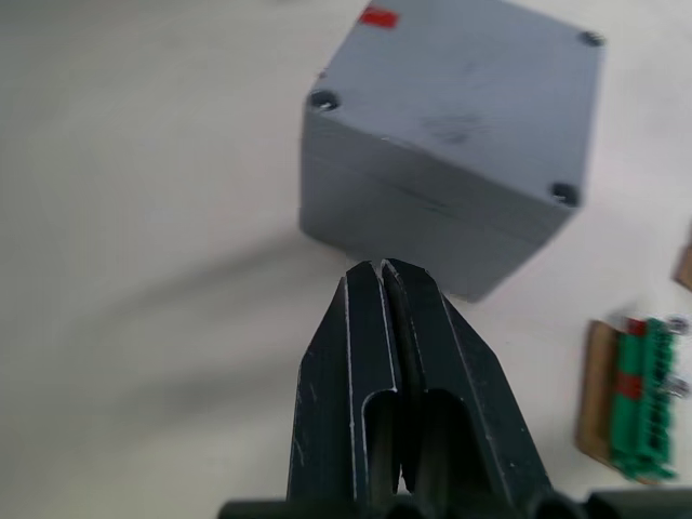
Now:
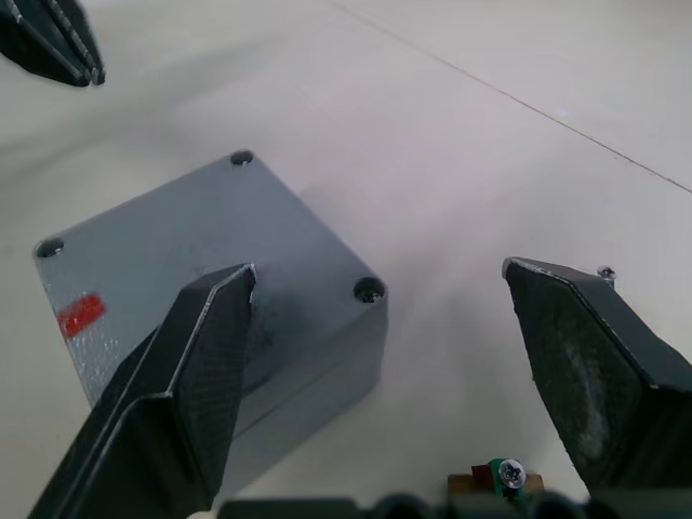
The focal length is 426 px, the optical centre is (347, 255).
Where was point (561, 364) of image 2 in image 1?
on the gripper
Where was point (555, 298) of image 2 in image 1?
on the gripper
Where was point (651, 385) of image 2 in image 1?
on the gripper
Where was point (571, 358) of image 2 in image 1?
on the gripper
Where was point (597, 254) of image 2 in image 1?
out of view
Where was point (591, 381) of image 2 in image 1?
on the gripper
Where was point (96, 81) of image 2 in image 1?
out of view
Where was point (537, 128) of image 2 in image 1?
out of view
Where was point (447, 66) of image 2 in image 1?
out of view
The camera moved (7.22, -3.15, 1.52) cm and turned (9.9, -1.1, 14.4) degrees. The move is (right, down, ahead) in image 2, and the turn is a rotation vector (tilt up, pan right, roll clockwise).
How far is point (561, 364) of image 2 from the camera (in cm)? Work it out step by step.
Match in image 1: it moves with the camera, so can't triangulate
Depth by eye: about 7.7 cm
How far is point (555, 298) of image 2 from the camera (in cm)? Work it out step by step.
Match in image 1: it moves with the camera, so can't triangulate
Depth by eye: about 7.8 cm
